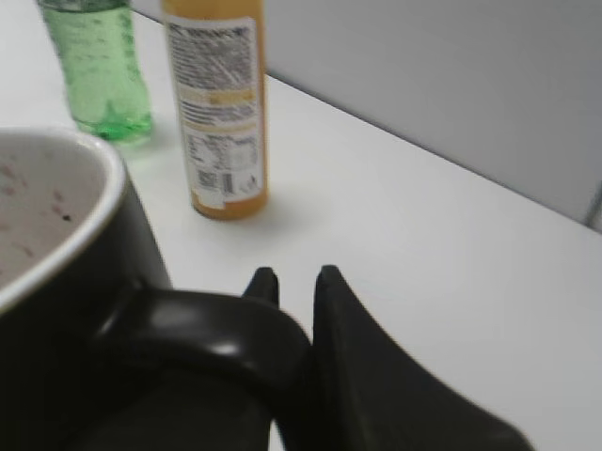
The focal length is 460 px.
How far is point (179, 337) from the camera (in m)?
0.070
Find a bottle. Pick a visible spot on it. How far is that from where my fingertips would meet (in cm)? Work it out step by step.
Where the fingertips would meet: at (298, 305), depth ≈ 12.1 cm
Bottle: at (213, 35), depth ≈ 22.9 cm
Ahead = object depth - fingertip depth = 22.9 - 12.1 = 10.8 cm
Right of the fingertips ≈ -4.3 cm
Down from the fingertips ≈ -11.1 cm
Total distance = √(ahead² + right² + down²) = √(10.8² + (-4.3)² + (-11.1)²) = 16.1 cm
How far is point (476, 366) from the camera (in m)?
0.203
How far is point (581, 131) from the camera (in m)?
0.284
